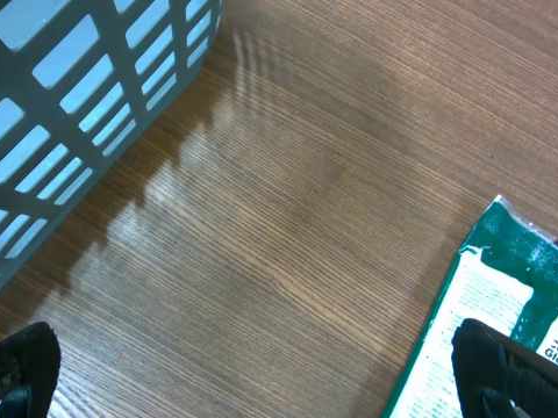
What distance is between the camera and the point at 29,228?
18.6 cm

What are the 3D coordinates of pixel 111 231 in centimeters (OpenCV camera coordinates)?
(-11.3, 1.5, 24.7)

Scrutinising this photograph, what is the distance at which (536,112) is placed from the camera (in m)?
0.309

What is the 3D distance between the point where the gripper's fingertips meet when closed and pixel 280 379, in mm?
168

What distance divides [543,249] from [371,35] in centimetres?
20.4

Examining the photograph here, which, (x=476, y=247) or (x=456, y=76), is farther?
(x=456, y=76)

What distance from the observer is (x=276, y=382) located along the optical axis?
244 millimetres

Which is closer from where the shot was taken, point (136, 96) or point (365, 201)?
point (136, 96)

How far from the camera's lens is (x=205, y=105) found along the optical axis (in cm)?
27.3

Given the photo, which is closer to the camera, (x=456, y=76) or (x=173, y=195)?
(x=173, y=195)

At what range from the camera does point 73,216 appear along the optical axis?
0.246 metres

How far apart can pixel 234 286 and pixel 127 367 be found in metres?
0.085

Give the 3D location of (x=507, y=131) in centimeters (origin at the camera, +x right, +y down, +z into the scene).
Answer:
(17.8, -6.0, 30.2)

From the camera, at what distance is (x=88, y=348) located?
0.232 meters

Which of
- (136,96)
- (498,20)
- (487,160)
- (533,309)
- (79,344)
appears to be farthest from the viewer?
(498,20)

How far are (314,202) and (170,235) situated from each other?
4.04 inches

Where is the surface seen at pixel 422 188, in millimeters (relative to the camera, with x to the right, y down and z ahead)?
(105, -15, 283)

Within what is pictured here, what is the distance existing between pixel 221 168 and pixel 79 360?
0.155m

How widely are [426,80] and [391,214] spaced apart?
0.113 meters

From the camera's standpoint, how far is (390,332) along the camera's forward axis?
0.260m

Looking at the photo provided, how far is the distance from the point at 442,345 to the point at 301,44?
239mm

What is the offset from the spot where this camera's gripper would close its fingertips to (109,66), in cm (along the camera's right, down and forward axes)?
(-6.2, -9.2, 5.4)

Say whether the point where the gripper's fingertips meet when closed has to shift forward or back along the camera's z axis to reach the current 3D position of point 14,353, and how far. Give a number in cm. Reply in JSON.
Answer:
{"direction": "back", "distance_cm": 2.2}

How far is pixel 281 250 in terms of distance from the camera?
26.1 cm

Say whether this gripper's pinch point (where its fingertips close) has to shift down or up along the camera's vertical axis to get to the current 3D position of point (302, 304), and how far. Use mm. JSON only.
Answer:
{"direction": "down", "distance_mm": 31}

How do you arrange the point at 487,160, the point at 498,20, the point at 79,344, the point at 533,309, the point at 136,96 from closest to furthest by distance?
the point at 136,96, the point at 79,344, the point at 533,309, the point at 487,160, the point at 498,20

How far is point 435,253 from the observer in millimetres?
275
